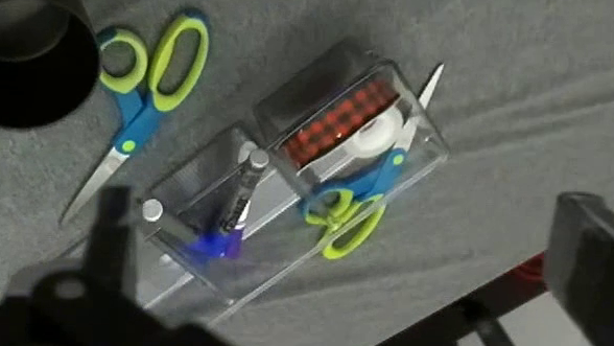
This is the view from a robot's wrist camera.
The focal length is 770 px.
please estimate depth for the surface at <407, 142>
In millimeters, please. 695
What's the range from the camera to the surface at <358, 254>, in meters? 0.771
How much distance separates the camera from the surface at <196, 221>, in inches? 25.5
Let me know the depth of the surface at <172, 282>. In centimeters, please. 68.8
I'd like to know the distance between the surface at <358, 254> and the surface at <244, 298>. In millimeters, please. 122
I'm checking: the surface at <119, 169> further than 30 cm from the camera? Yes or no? Yes.
